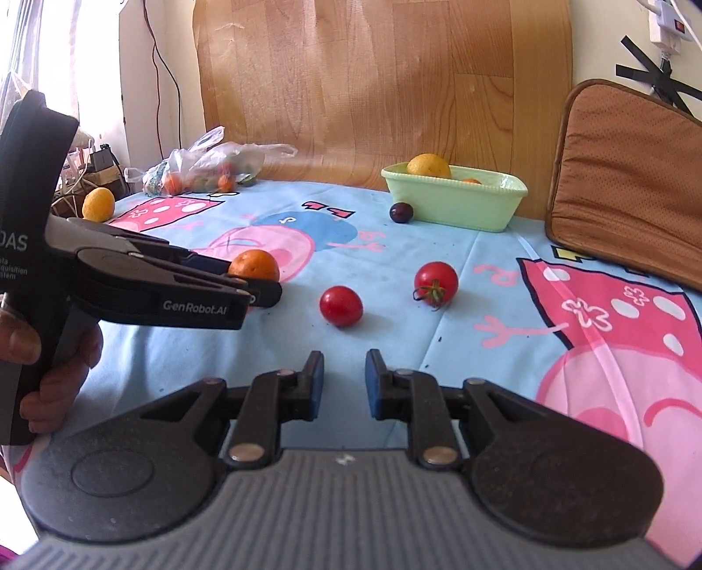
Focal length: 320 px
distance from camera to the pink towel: not in this picture
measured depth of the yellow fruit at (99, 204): 42.1 cm
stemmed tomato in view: YES
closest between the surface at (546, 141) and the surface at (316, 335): the surface at (316, 335)
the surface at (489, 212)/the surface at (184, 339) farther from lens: the surface at (489, 212)
